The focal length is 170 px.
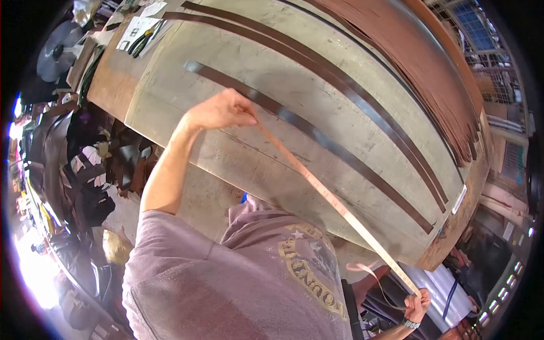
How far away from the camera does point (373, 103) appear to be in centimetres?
42.6

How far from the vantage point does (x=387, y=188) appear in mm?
512

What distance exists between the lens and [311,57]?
38.1 centimetres

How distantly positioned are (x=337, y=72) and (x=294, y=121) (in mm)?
196

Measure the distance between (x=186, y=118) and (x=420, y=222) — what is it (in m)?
0.94

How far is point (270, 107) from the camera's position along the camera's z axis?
41.9 centimetres

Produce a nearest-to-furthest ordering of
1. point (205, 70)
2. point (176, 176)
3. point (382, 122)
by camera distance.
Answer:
point (176, 176) → point (205, 70) → point (382, 122)

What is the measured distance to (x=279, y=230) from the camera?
1.200ft

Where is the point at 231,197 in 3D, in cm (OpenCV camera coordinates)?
(-33.9, 16.8, 136.6)

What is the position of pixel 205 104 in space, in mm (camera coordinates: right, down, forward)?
(-127, -132, 283)

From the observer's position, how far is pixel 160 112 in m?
0.40

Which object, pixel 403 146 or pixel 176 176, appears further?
pixel 403 146

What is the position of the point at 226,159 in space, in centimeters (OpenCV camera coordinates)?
(-12.7, -4.4, 45.4)

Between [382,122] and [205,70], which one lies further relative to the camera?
[382,122]

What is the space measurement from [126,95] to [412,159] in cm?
104.3

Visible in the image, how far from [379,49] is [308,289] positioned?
24.87 inches

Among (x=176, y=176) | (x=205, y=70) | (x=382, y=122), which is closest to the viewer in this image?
(x=176, y=176)

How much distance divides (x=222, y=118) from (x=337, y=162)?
0.34 meters

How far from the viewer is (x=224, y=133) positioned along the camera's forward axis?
43.3cm

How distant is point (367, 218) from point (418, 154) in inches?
12.36

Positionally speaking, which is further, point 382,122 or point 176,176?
point 382,122

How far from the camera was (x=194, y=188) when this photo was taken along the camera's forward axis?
1.35m

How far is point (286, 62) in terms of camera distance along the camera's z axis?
0.38m
